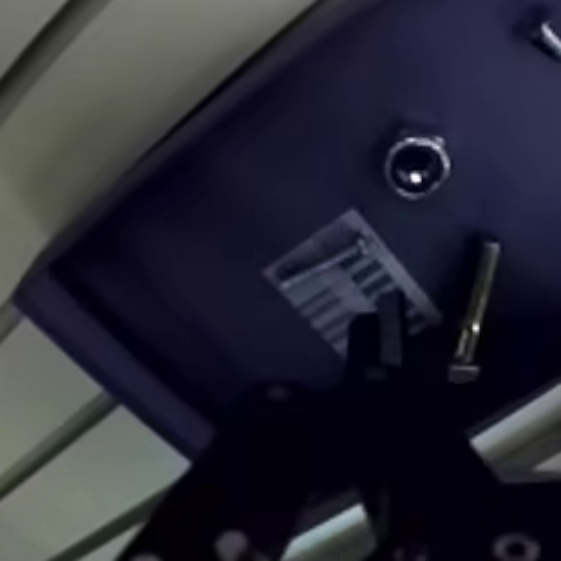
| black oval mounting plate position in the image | No black oval mounting plate in this image |
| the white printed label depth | 21.6 cm |
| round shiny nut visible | Yes |
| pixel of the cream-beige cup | Not in frame |
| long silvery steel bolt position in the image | (473,308) |
